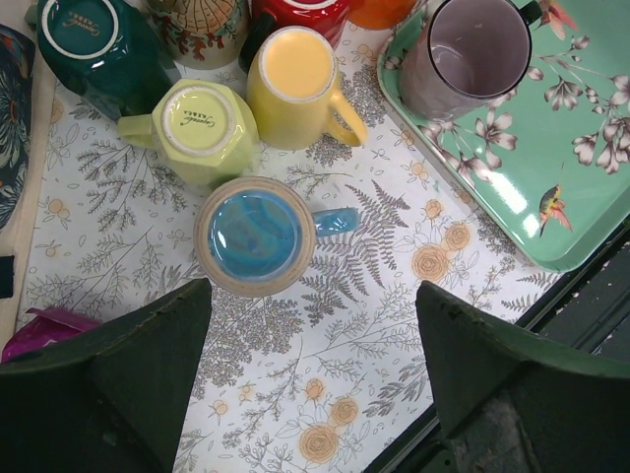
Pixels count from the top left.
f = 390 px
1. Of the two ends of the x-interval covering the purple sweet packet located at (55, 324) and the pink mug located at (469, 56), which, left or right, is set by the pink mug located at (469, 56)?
right
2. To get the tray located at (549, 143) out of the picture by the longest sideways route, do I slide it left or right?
left
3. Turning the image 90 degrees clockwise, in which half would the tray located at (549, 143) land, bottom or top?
bottom
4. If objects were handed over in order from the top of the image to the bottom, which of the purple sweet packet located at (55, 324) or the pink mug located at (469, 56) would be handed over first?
the pink mug
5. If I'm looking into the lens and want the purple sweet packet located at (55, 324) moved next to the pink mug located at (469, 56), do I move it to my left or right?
left
